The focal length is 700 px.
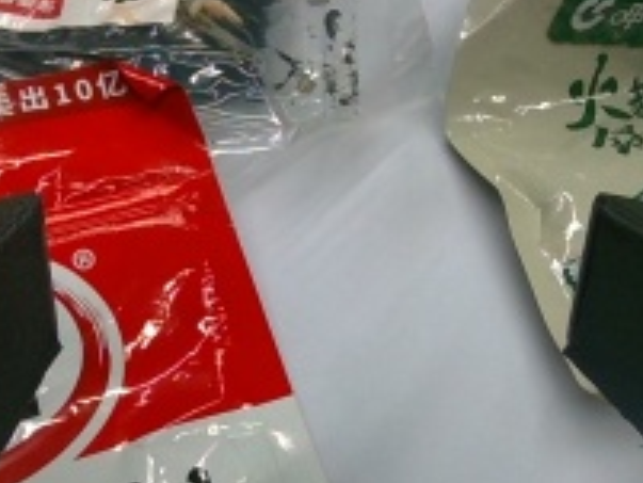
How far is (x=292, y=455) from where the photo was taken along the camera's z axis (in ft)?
0.502

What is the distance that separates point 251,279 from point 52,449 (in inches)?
2.44

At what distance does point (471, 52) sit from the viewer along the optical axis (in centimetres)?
22.7

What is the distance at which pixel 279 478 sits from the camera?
0.488 ft

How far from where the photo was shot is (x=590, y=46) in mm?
233

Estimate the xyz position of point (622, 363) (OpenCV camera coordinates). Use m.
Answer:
(0.040, 0.016, 0.094)

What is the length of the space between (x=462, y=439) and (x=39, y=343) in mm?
105

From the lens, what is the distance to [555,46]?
9.07 inches

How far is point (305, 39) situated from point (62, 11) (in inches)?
2.93

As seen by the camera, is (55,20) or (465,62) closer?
(55,20)

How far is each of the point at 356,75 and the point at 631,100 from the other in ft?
0.303

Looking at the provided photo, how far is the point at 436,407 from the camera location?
0.168 m

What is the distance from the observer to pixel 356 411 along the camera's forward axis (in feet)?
0.540

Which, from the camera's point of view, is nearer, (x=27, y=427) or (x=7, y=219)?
(x=7, y=219)

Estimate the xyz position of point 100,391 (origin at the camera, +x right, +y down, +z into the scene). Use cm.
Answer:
(-5.1, 3.4, 15.5)

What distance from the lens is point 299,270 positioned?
0.615 feet

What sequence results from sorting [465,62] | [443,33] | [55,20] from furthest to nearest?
[443,33]
[465,62]
[55,20]

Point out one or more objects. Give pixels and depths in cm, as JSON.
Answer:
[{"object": "red pouch", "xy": [123, 305], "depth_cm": 16.6}]
